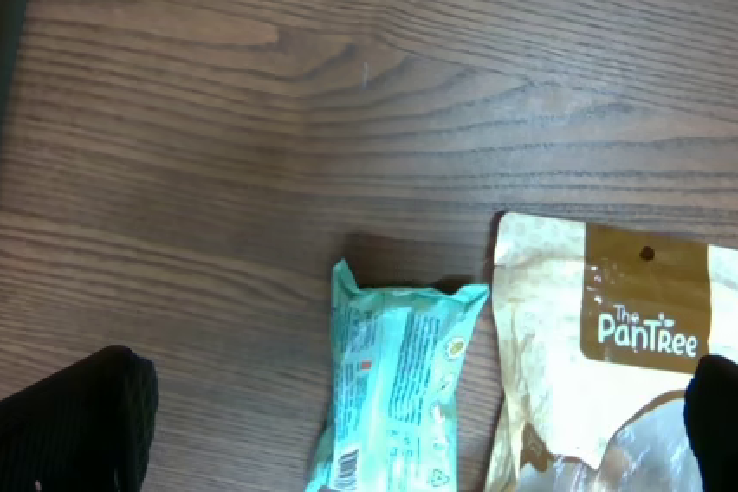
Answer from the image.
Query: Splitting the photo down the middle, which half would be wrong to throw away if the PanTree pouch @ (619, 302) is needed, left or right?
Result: Right
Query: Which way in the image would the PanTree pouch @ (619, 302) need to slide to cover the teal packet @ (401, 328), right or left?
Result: Left
